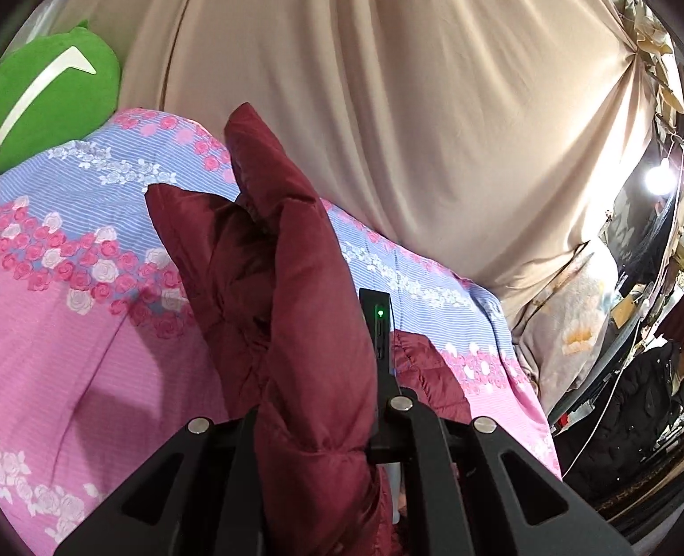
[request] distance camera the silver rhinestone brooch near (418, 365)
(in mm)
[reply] This image doesn't seem to have a silver rhinestone brooch in it.
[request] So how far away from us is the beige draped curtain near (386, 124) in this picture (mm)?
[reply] about 457 millimeters
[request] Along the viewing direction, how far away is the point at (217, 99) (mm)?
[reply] about 388 millimeters
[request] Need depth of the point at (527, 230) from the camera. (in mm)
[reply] about 697 millimeters
